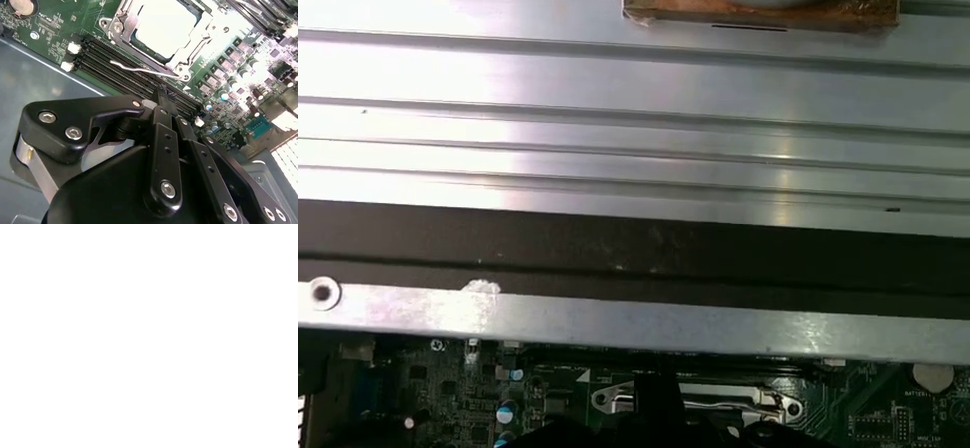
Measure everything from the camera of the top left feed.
point (160, 44) z-depth (centimetres)	16.6
point (197, 38) distance from lens (centimetres)	16.3
depth to the motherboard at (233, 70) (centimetres)	18.3
the cpu cover at (186, 52) depth value (centimetres)	17.0
closer: the thin locking lever at (140, 69) or point (21, 170)	point (21, 170)
distance from camera to point (249, 51) (centimetres)	17.2
camera range to point (155, 138) (centimetres)	8.6
point (67, 168) vs point (269, 77) nearer camera	point (67, 168)
